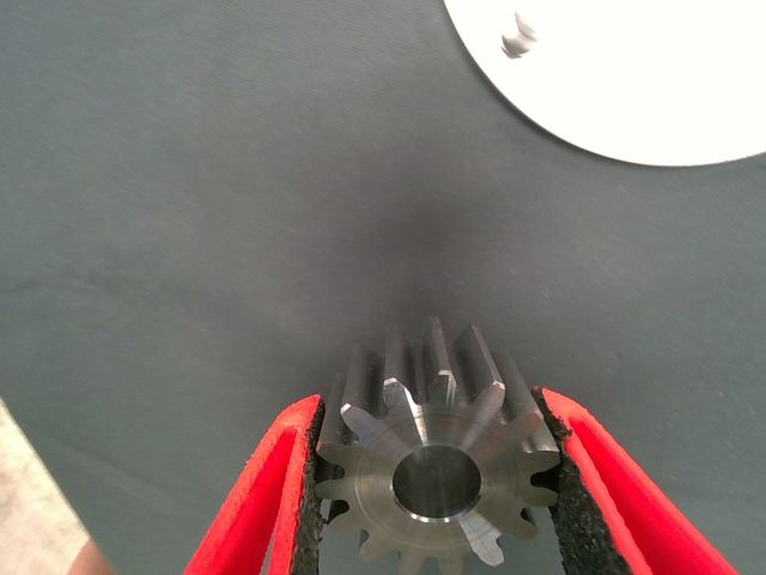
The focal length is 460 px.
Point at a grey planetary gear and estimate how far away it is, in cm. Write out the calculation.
Position in the image: (437, 436)
Opposite edges: (335, 501), (534, 401)
Size in pixels = √((534 − 335)² + (501 − 401)²) = 223 px
Real size ≈ 3.9 cm
Depth = focal length × real size / size in pixels = 460 × 3.9 / 223 = 8.0 cm
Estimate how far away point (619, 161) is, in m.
0.129
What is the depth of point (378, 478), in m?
0.079
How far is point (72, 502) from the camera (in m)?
0.198
